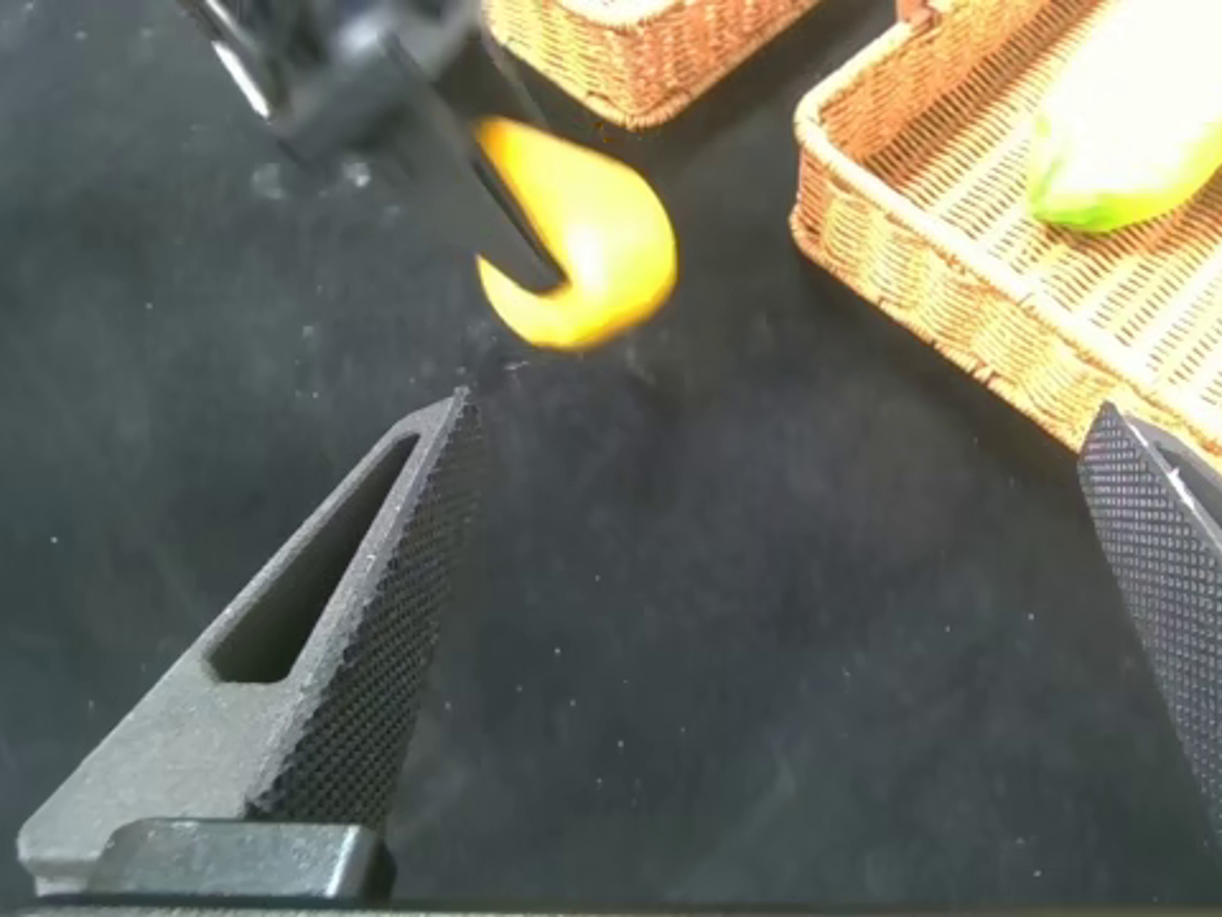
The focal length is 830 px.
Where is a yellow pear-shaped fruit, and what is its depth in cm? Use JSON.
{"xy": [586, 199], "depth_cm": 29.1}
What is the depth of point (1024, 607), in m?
0.332
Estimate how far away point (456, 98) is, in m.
0.300
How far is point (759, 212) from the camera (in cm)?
42.3
